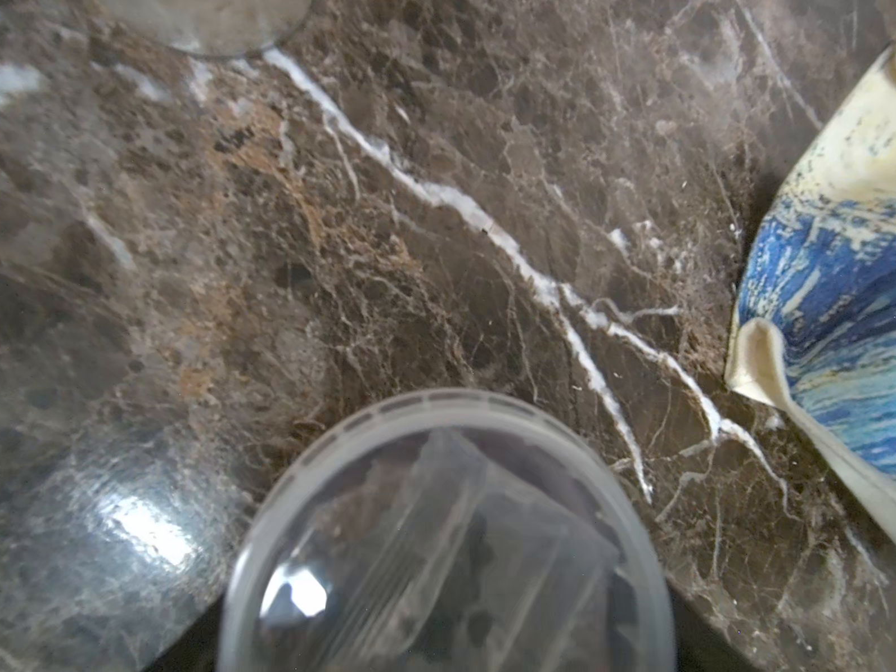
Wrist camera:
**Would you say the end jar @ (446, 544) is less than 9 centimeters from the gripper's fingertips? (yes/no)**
Yes.

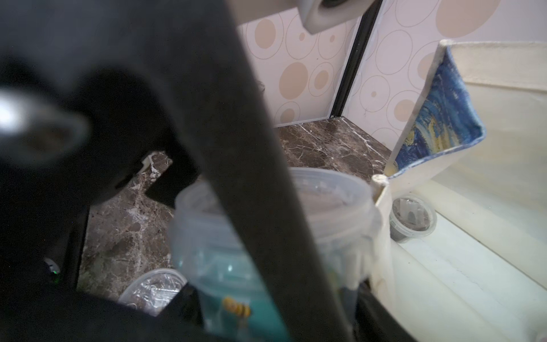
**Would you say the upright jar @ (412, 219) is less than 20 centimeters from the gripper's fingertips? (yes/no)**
No.

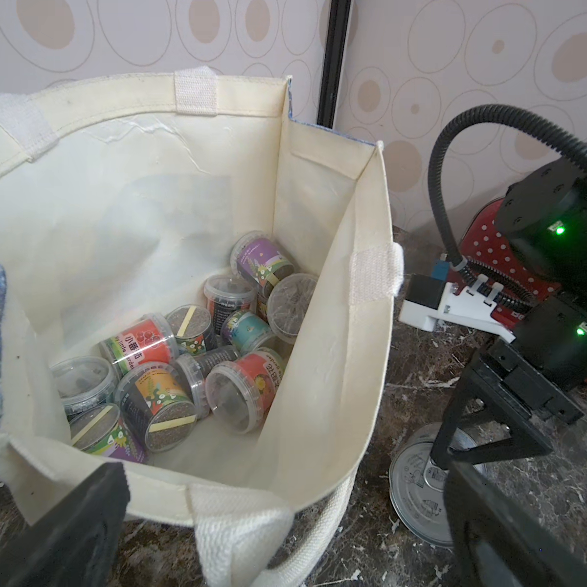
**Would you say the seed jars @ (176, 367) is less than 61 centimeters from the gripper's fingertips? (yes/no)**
Yes.

